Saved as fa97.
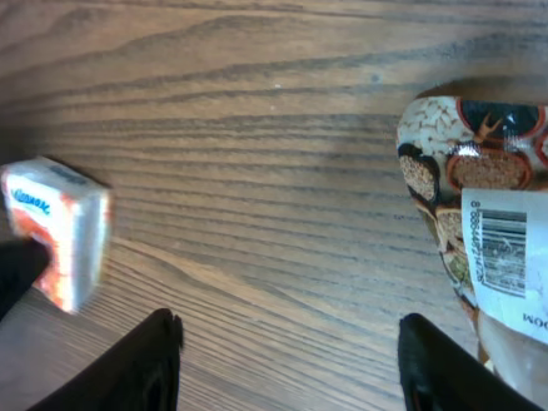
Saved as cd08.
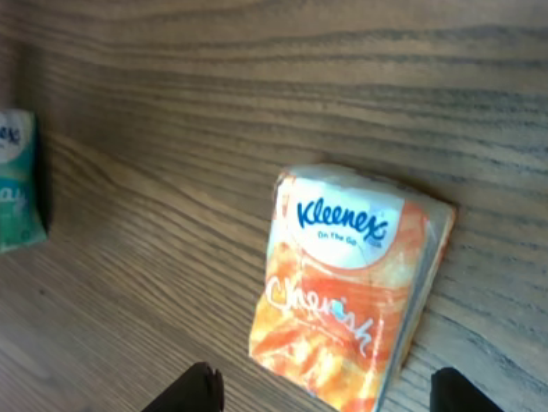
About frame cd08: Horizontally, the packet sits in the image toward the right.
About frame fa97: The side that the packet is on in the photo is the left.
